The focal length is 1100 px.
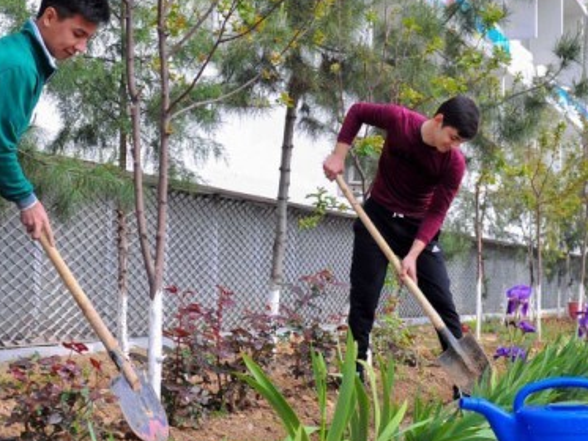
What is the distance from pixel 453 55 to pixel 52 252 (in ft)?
19.8

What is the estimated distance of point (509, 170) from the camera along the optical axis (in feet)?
30.9

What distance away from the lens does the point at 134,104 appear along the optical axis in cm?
498

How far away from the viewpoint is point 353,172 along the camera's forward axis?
434 inches

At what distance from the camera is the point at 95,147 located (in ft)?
24.3

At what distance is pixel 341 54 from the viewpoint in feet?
27.5

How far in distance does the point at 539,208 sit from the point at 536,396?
27.5 ft

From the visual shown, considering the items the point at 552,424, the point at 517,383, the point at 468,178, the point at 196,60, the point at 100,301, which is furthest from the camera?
the point at 468,178

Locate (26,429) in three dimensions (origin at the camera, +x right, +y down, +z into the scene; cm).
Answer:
(-93, 72, 394)

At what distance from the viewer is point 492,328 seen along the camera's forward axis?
1371 centimetres

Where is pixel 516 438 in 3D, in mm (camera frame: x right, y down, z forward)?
(697, 686, 3435)

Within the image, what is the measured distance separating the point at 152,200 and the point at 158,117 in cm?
88

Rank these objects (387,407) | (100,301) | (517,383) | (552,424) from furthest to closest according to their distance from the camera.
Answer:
(100,301), (517,383), (387,407), (552,424)

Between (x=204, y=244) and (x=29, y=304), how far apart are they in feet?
9.52

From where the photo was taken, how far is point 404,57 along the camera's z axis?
851cm

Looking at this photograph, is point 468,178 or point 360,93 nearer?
point 360,93

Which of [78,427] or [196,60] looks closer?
[78,427]

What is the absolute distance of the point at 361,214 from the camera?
5.19 m

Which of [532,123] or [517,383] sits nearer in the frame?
[517,383]

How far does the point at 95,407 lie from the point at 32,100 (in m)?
1.15

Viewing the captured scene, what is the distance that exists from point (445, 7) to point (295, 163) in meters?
4.03

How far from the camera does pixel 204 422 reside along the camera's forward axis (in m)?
4.68

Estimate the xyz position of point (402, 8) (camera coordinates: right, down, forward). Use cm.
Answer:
(86, -168, 868)
